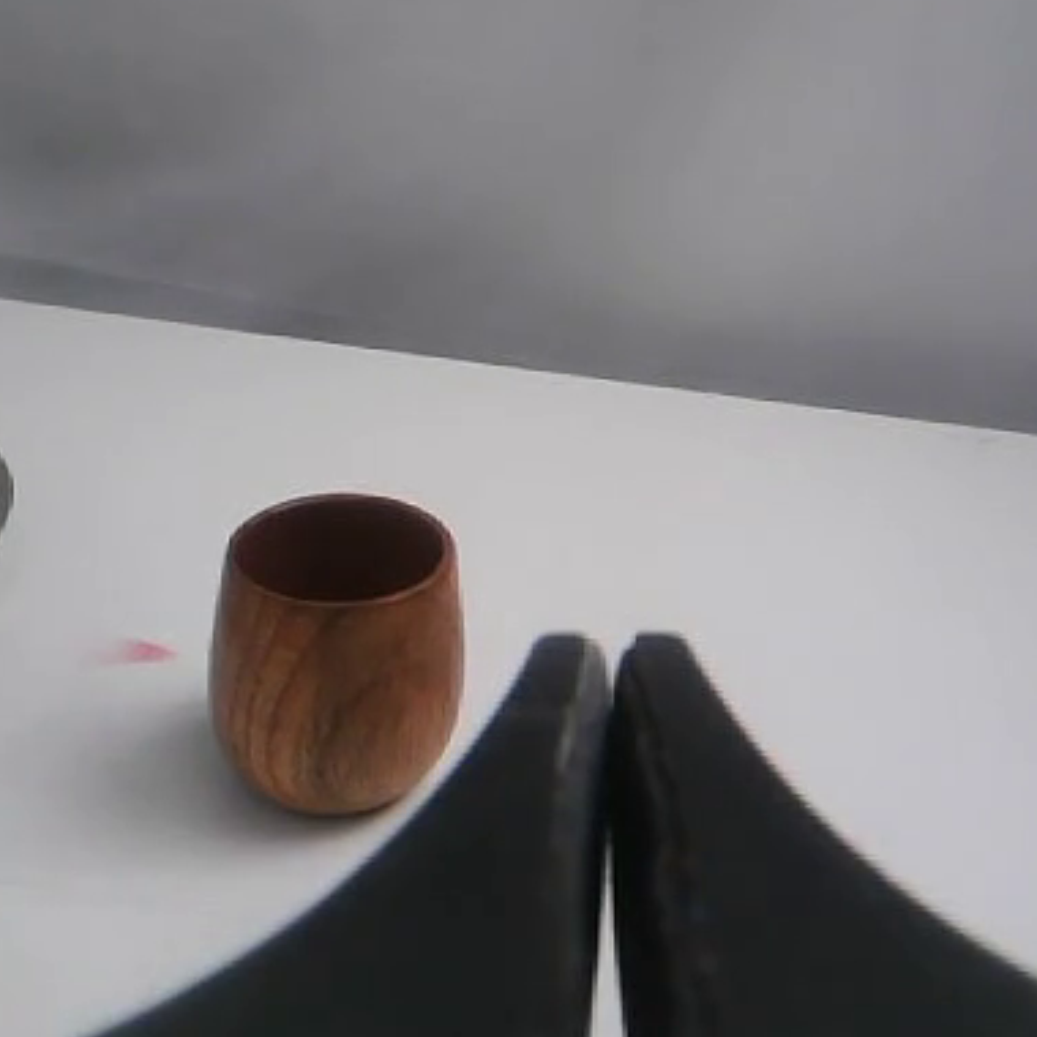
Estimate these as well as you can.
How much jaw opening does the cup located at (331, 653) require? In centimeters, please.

Approximately 7.1 cm

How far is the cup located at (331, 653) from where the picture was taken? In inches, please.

Approximately 14.2 in

